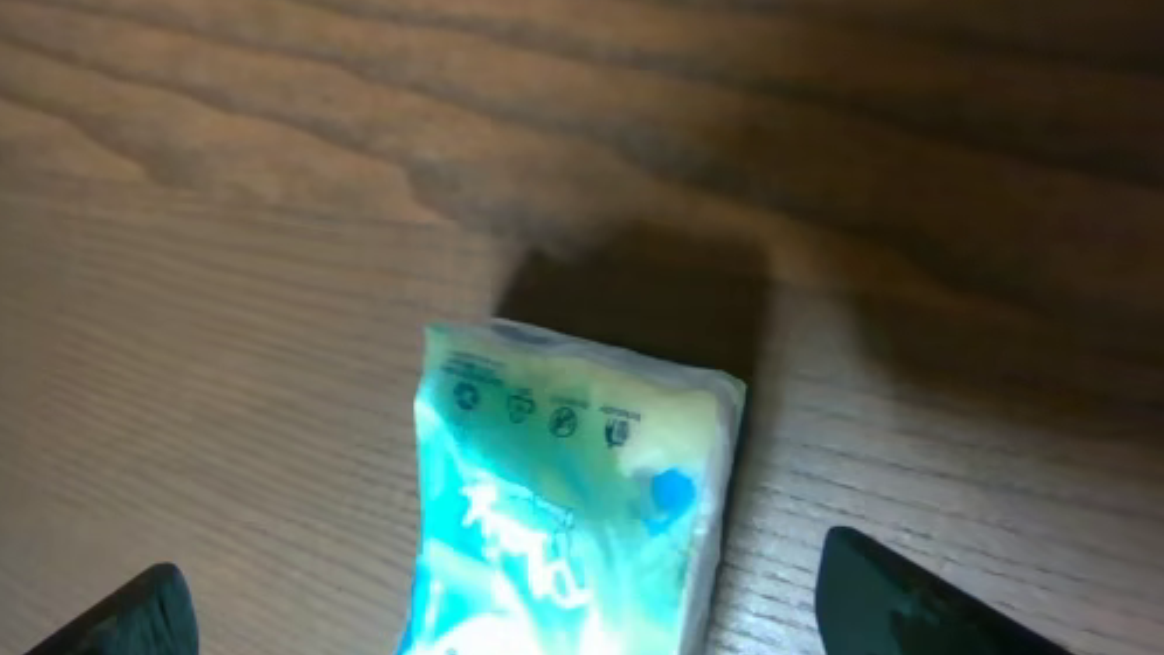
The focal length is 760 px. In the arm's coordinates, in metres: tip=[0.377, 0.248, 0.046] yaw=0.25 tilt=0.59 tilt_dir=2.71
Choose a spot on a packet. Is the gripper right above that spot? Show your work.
Packet: pixel (576, 431)
Spot straight below the gripper: (557, 556)
Error right in the picture ≈ 0.003 m
Error up in the picture ≈ 0.020 m
Picture right, in the arm's axes = (cos(yaw), sin(yaw)) = (cos(0.25), sin(0.25)) = (0.969, 0.247)
Picture up, in the arm's axes = (-sin(yaw), cos(yaw)) = (-0.247, 0.969)
Move = error right × picture right + error up × picture up = 0.003 × (0.969, 0.247) + 0.020 × (-0.247, 0.969) = (-0.002, 0.020) m
Target = tip + move = (0.377, 0.248) + (-0.002, 0.020) = (0.375, 0.268) m
Length of the move = √((-0.002)² + 0.020²) = 0.02010 m
Lined up (within 0.02 m)? 0.02010 ≥ 0.02, so no
